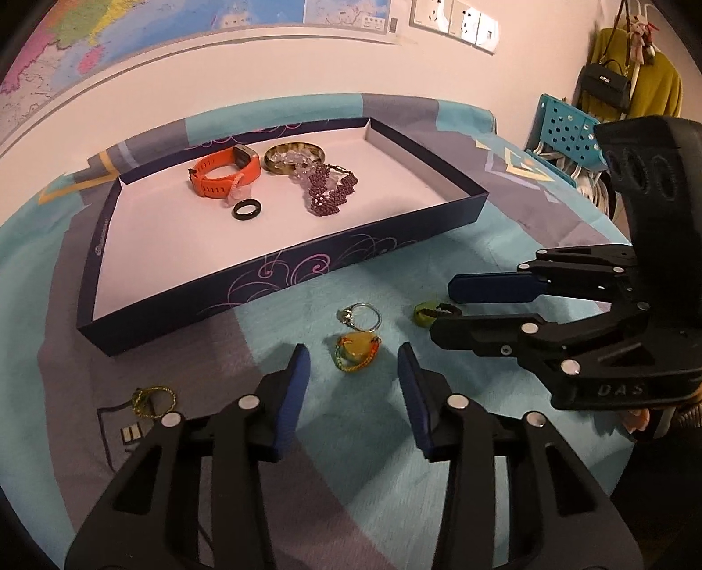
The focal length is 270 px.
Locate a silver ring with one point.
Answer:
(361, 316)

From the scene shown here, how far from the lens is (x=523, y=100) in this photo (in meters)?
0.519

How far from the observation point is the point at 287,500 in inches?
3.27

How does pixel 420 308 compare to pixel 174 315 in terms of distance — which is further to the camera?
pixel 420 308

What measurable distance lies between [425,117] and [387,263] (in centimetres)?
39.1

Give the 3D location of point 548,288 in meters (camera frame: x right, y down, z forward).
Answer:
(0.111, 0.003, 0.125)

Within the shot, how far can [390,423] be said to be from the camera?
0.111 m

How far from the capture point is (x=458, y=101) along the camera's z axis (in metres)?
0.439

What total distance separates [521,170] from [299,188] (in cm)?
33.8

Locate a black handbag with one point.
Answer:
(606, 85)

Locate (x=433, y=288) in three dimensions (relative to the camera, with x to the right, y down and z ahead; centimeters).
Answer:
(5.0, 0.3, 16.5)

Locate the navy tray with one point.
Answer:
(280, 279)

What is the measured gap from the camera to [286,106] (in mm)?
294

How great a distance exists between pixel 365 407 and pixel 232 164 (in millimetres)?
245

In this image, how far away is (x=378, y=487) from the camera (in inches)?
3.58

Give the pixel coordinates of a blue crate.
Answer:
(564,132)

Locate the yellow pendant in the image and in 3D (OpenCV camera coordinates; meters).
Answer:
[356, 351], at (0.002, 0.032, 0.124)

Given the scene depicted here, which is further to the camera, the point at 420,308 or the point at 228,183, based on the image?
the point at 228,183

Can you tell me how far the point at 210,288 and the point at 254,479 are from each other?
9.5cm

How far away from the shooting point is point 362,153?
0.905 ft

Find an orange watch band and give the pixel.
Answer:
(225, 173)

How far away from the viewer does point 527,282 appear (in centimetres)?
13.0

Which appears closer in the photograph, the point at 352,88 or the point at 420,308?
the point at 420,308
